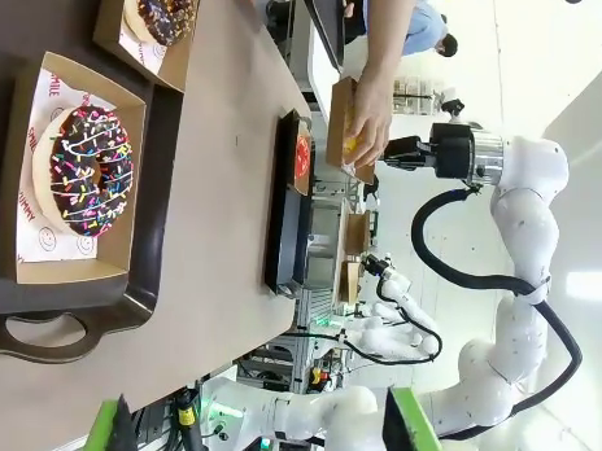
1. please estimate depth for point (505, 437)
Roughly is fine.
389 cm.
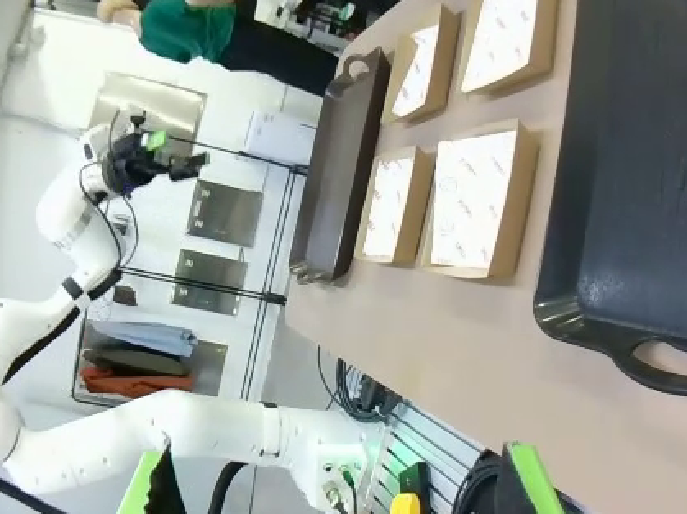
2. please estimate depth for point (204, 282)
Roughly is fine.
402 cm.
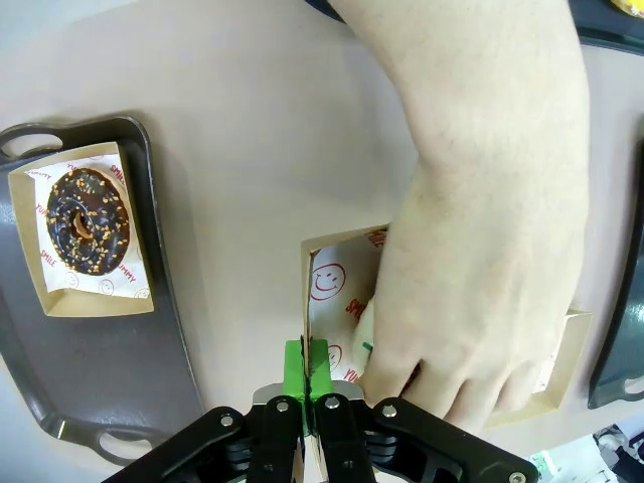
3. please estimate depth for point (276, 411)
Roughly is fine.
10 cm.
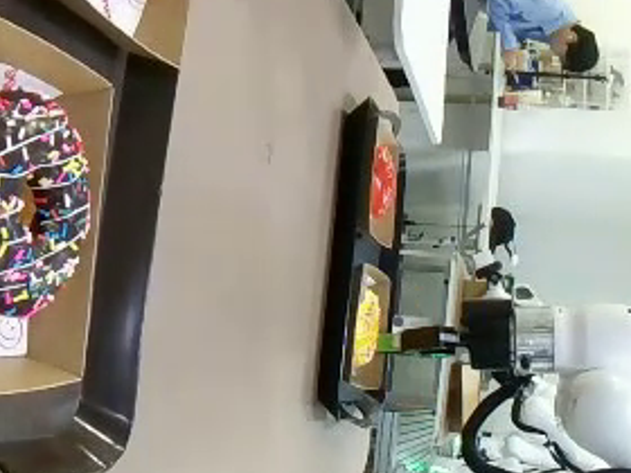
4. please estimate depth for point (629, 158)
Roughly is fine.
439 cm.
